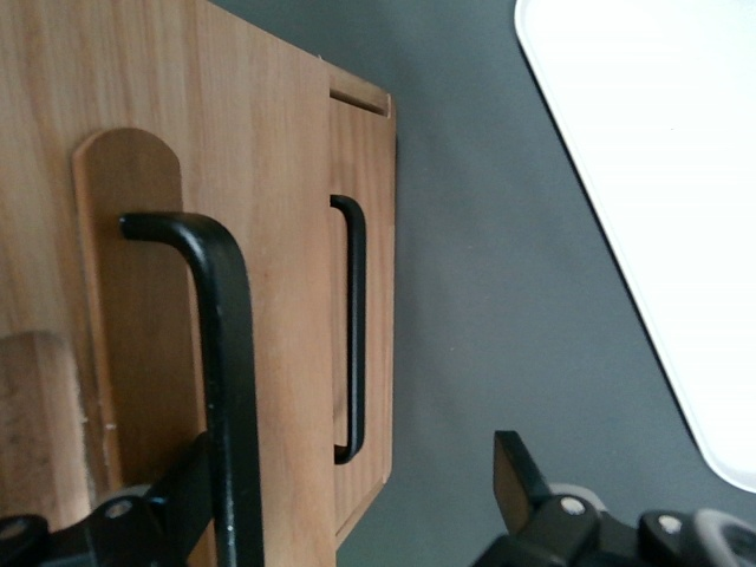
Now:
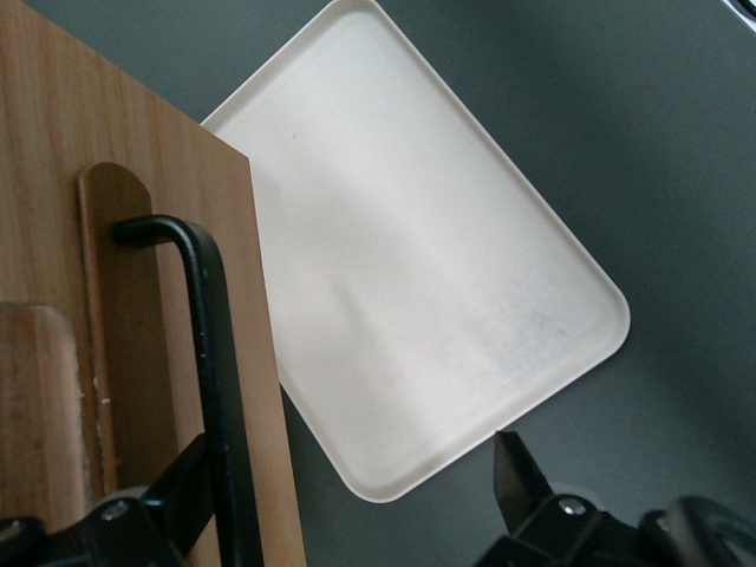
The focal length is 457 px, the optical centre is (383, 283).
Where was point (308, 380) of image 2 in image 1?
[679, 325]
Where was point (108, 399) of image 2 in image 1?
moved
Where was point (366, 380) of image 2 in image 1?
out of view
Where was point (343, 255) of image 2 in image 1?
out of view
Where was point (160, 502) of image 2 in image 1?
on the gripper
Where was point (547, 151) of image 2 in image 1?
out of view
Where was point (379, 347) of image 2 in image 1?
out of view
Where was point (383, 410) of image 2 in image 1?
out of view
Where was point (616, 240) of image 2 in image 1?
out of view
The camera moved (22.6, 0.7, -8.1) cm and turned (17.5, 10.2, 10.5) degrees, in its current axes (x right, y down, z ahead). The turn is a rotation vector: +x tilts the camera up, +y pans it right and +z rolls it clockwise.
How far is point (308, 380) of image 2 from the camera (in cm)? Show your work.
Same point in image 1: (679, 325)
Lens distortion: small
Without the rotation = (679, 325) rotated by (-17.5, -10.2, -10.5) degrees = (602, 415)
Disparity in x = 602 - 308 = 294 px
Pixels from centre = 602 - 383 = 219 px
Depth = (focal length * move right - pixels from centre * move ahead) / disparity = (457 * 22.6 - 219 * (-8.1)) / 294 = (10328.2 - (-1773.9)) / 294 = 12102.1 / 294 = 41.2 cm
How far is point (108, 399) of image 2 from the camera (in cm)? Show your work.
Same point in image 1: it moved, so can't triangulate
Depth ≈ 13.1 cm
